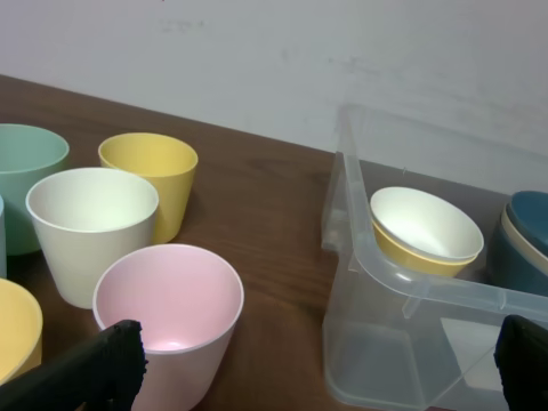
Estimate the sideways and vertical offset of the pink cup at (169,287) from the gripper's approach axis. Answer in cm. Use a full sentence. The alignment correction needed for the pink cup at (169,287) in gripper coordinates is 9.2 cm to the left and 7.9 cm down.
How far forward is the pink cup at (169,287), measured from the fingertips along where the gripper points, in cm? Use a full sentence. Along the tool axis, the pink cup at (169,287) sits beyond the tool tip by 11.9 cm.
